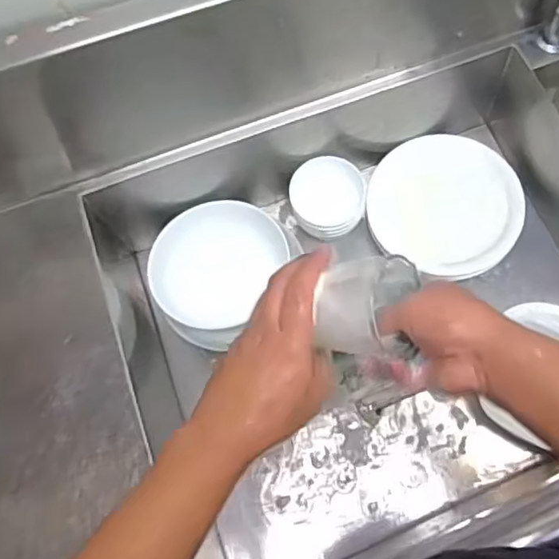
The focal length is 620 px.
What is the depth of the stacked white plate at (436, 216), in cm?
92.3
